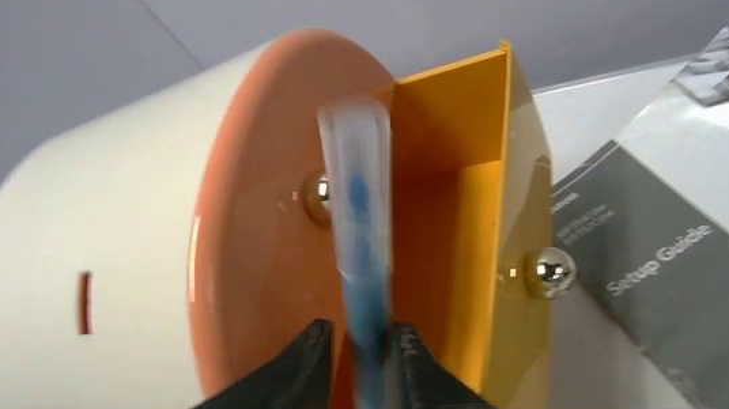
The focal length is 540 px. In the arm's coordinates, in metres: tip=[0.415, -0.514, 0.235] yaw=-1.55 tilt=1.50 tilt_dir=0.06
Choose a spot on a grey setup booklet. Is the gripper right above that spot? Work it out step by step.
Grey setup booklet: pixel (691, 222)
Going straight down, the gripper lands at: (360, 334)
Gap right in the picture ≈ 0.122 m
Gap up in the picture ≈ 0.150 m
Picture right, in the arm's axes = (cos(yaw), sin(yaw)) = (cos(-1.55), sin(-1.55)) = (0.021, -1.000)
Picture up, in the arm's axes = (-sin(yaw), cos(yaw)) = (1.000, 0.021)
Move = gap right × picture right + gap up × picture up = 0.122 × (0.021, -1.000) + 0.150 × (1.000, 0.021) = (0.153, -0.119) m
Goal = tip + move = (0.415, -0.514) + (0.153, -0.119) = (0.568, -0.633) m
Length of the move = √(0.153² + (-0.119)²) = 0.194 m
Lined up (within 0.02 m)? 0.194 ≥ 0.02, so no
